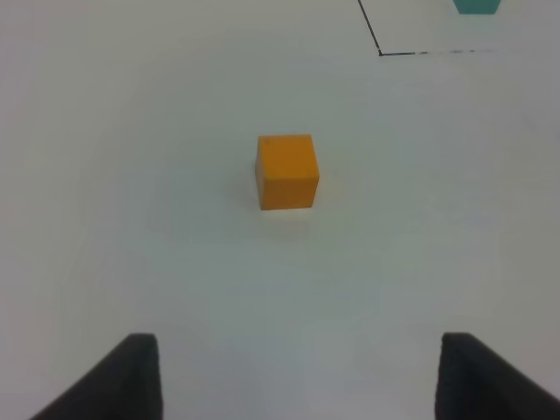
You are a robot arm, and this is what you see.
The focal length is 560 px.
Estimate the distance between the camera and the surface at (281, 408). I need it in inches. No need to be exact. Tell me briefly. 13in or so.
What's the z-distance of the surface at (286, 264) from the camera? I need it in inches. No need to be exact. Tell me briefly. 16in or so.
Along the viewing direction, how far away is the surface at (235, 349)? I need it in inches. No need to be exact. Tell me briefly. 14in, roughly.
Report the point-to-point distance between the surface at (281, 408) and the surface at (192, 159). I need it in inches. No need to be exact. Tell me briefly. About 8in.
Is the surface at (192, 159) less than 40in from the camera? yes
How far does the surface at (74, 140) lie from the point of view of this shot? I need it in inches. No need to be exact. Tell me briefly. 18in, roughly.
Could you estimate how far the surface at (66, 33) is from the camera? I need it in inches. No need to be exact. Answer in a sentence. It's about 20in away.
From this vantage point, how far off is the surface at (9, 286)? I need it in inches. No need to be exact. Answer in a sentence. It's 15in away.
